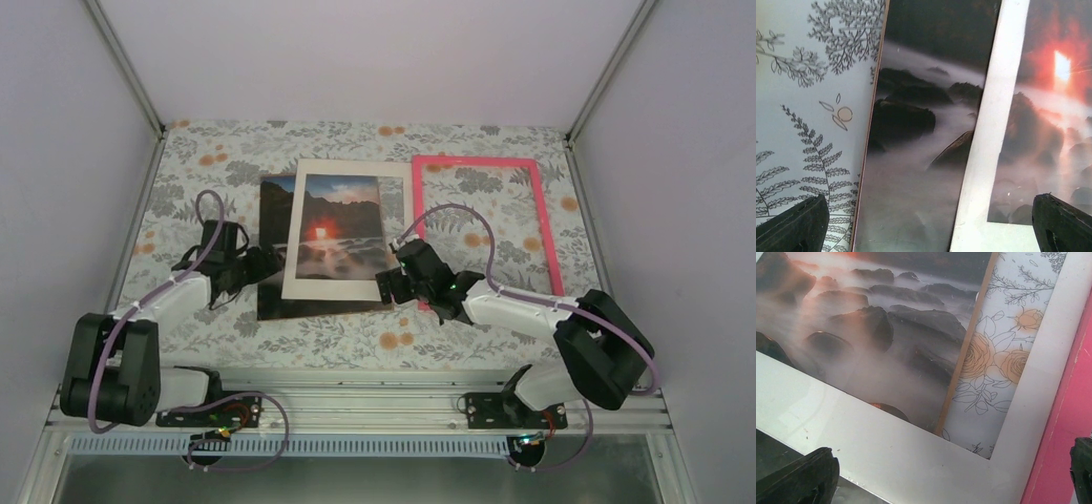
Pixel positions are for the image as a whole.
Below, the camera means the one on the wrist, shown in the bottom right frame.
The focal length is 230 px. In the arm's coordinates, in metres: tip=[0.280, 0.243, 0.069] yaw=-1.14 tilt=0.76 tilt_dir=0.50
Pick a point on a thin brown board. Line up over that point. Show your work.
Thin brown board: pixel (968, 342)
Where the gripper would land: (950, 457)
Error right in the image ≈ 0.014 m
Error up in the image ≈ 0.081 m
Image right, in the arm's axes = (cos(yaw), sin(yaw)) = (cos(-1.14), sin(-1.14)) = (0.418, -0.909)
Image up, in the arm's axes = (-sin(yaw), cos(yaw)) = (0.909, 0.418)
Move = error right · image right + error up · image up = 0.014 · (0.418, -0.909) + 0.081 · (0.909, 0.418) = (0.079, 0.021) m
Target = tip + move = (0.280, 0.243) + (0.079, 0.021) = (0.359, 0.264) m
Length of the move = √(0.079² + 0.021²) = 0.082 m
Lined up to begin with (within 0.02 m)? 0.082 ≥ 0.02, so no
